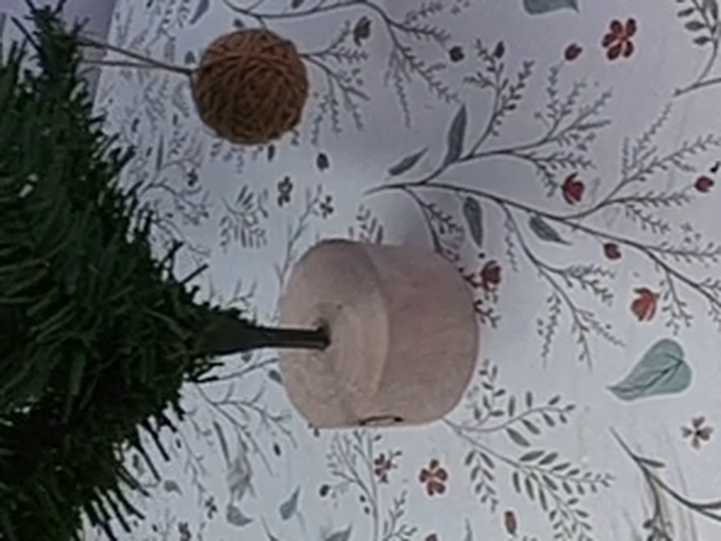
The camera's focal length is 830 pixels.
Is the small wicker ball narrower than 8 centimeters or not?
yes
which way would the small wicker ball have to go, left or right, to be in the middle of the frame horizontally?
right
